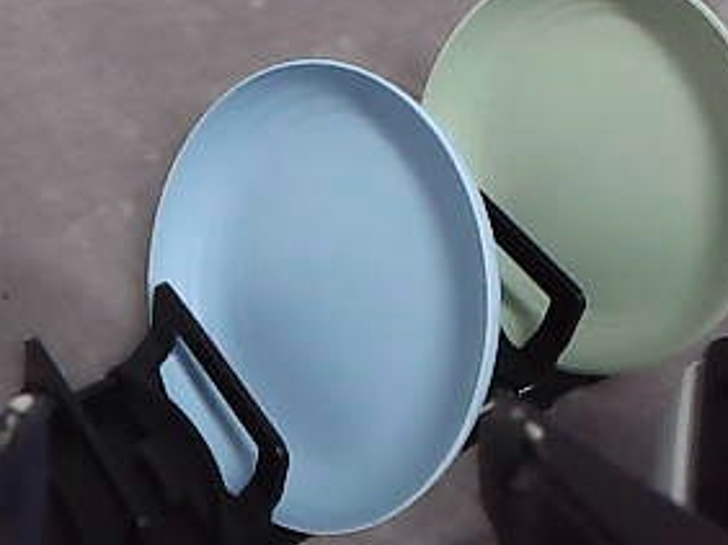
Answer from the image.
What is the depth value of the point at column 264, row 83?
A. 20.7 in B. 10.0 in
A. 20.7 in
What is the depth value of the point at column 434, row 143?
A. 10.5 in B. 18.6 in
B. 18.6 in
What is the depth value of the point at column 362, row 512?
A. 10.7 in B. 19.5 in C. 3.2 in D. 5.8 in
B. 19.5 in
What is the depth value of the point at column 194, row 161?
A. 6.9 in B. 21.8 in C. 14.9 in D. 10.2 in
B. 21.8 in
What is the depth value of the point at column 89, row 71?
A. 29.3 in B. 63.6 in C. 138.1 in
A. 29.3 in
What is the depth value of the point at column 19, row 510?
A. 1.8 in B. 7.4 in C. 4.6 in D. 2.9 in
C. 4.6 in
